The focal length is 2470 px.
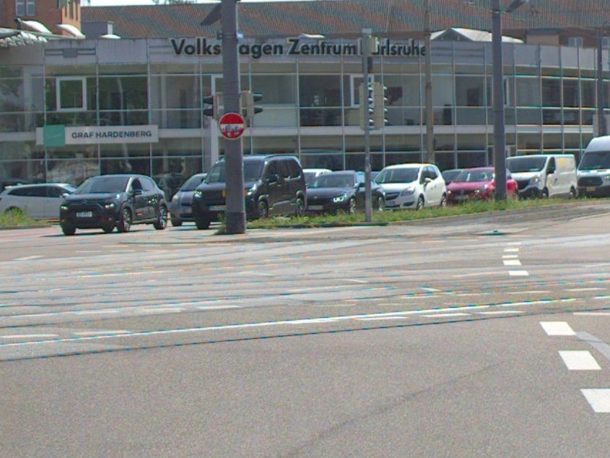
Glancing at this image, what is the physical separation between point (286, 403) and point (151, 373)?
2481mm

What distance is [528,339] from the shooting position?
21083 millimetres

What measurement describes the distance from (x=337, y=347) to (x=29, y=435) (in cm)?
612

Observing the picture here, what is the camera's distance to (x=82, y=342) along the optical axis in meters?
21.3

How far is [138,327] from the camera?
2336 cm

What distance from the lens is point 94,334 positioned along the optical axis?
886 inches

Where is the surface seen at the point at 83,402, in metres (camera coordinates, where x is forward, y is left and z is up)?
(16.43, 1.46, -1.14)

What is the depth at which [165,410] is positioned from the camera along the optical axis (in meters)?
16.0

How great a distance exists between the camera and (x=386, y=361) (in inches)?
758

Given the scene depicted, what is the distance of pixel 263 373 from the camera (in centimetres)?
1843

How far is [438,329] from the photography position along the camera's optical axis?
22381 mm

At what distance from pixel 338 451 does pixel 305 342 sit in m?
7.11

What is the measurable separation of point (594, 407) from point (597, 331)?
5737 mm

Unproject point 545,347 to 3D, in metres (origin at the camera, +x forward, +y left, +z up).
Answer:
(20.44, -1.99, -0.97)

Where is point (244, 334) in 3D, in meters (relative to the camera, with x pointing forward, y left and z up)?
(21.88, 0.54, -0.93)

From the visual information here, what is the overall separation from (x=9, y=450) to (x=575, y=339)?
8223 millimetres

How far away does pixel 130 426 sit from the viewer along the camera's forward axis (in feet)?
49.4
